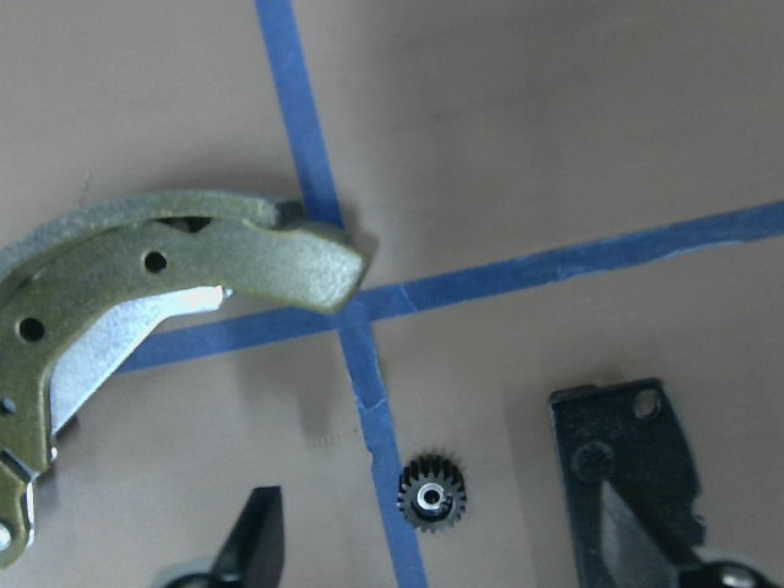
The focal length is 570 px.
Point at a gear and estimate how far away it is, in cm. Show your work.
Position in the image: (431, 490)
Endpoints: (427, 530), (437, 456)
Apparent span = √((437 - 427)² + (530 - 456)²) = 75 px
Real span ≈ 2.3 cm
Distance = focal length × real span / apparent span = 570 × 2.3 / 75 = 17.5 cm
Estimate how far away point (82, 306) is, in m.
0.161
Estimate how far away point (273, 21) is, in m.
0.160
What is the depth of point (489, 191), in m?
0.168
